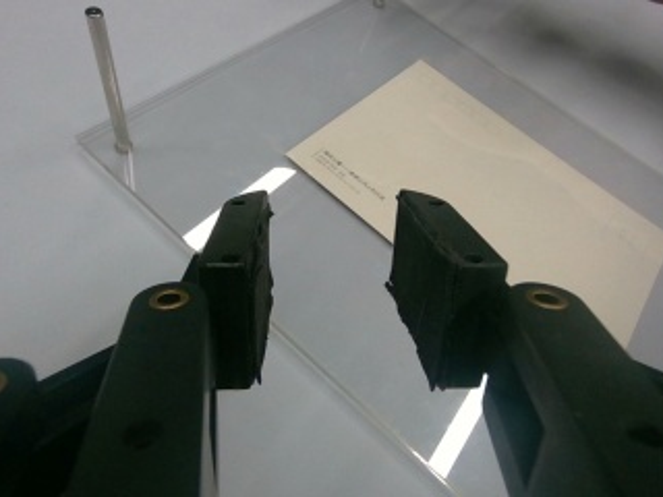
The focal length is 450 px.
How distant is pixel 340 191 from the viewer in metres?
0.22

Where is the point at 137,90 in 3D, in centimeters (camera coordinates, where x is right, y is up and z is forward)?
(-10.0, 8.2, 22.4)

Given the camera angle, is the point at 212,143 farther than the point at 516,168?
No

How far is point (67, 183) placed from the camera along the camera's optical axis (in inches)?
7.34

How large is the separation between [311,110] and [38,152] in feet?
0.45

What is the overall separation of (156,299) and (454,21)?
33.9cm

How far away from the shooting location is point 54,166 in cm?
18.9

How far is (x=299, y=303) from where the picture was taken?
185mm

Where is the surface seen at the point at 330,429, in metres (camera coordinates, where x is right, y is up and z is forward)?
(-0.001, -0.066, 0.163)

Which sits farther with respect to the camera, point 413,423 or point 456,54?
point 456,54

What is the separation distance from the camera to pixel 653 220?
0.27m

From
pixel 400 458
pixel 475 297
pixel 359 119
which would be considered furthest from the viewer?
pixel 359 119

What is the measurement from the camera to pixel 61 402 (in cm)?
6.2

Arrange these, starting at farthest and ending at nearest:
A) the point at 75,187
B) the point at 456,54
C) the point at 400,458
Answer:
1. the point at 456,54
2. the point at 75,187
3. the point at 400,458

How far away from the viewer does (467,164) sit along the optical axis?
25.5 cm

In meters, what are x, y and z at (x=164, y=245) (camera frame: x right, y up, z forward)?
(-0.070, 0.001, 0.183)

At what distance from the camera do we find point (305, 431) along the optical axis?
160 mm

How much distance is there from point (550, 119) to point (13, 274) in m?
0.31

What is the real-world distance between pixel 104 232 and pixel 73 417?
5.27 inches

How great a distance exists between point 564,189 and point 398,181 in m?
0.10

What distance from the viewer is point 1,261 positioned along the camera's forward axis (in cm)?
16.2

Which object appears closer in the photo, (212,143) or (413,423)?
(413,423)

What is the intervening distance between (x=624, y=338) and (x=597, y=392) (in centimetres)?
19.0
